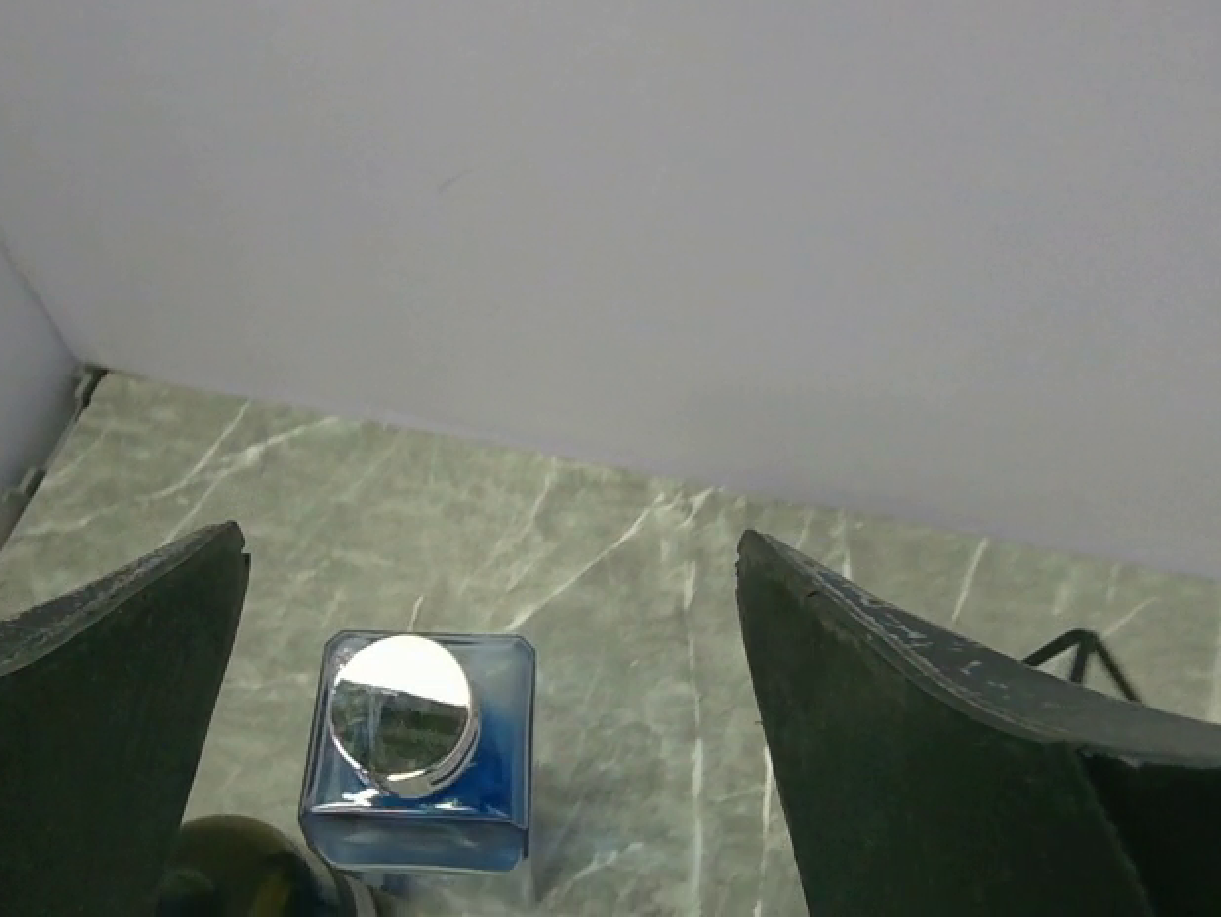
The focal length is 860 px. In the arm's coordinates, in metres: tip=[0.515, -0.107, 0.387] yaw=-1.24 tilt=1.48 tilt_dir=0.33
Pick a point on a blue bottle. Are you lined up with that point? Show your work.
Blue bottle: at (421, 750)
Spot straight below the gripper: (494, 703)
Gap right in the picture ≈ -0.017 m
Gap up in the picture ≈ -0.018 m
Picture right, in the arm's axes = (cos(yaw), sin(yaw)) = (cos(-1.24), sin(-1.24)) = (0.325, -0.946)
Picture up, in the arm's axes = (-sin(yaw), cos(yaw)) = (0.946, 0.325)
Move = gap right * picture right + gap up * picture up = -0.017 * (0.325, -0.946) + (-0.018) * (0.946, 0.325) = (-0.023, 0.010) m
Target = tip + move = (0.515, -0.107) + (-0.023, 0.010) = (0.492, -0.097) m
Length of the move = sqrt((-0.023)^2 + 0.010^2) = 0.025 m
Lined up (within 0.02 m)? 0.025 >= 0.02, so no
